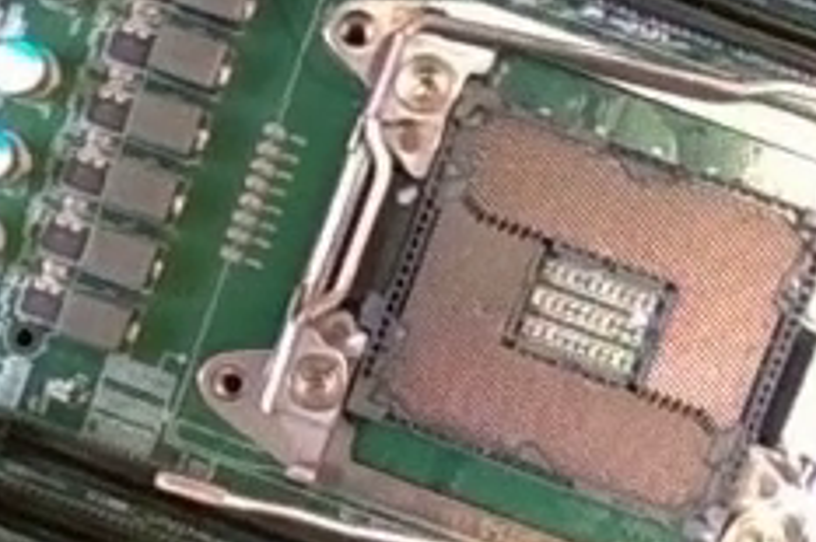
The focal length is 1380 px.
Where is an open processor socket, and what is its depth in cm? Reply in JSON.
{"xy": [583, 295], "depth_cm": 20.7}
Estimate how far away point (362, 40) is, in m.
0.208
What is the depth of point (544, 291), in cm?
20.6
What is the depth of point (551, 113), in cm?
20.4
